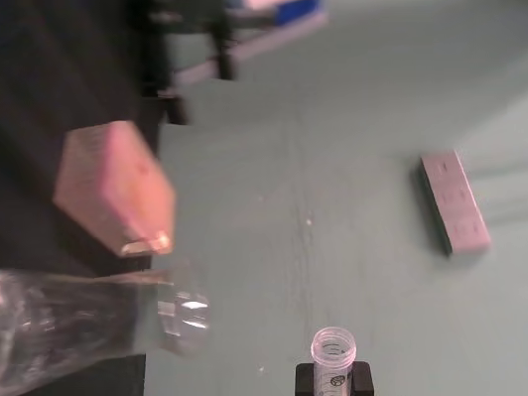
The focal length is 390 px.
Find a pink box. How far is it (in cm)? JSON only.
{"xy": [114, 190], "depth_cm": 32.0}
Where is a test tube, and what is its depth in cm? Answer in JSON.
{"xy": [332, 348], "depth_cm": 15.4}
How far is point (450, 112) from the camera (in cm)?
101.5
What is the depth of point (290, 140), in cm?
100.6
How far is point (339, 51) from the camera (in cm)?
114.5
